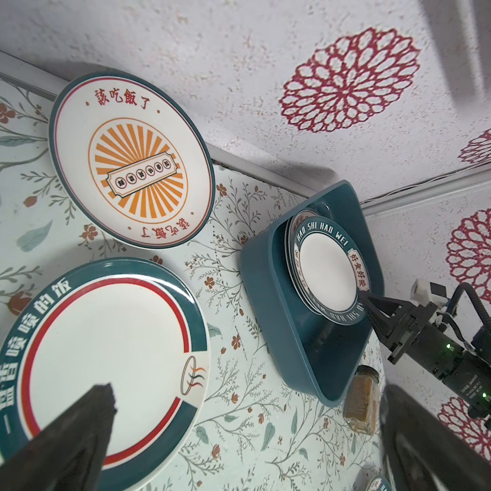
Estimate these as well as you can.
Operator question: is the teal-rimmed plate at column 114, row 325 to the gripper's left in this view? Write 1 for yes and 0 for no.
1
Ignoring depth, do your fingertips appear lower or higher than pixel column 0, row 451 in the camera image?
In the camera image, the fingertips appear higher than pixel column 0, row 451.
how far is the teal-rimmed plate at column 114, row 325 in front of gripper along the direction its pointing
Roughly 0.134 meters ahead of the tips.
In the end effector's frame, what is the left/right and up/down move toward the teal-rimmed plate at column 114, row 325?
Move the gripper 0.117 meters left and 0.089 meters down.
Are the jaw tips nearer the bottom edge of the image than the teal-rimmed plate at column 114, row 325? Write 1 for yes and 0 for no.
1.
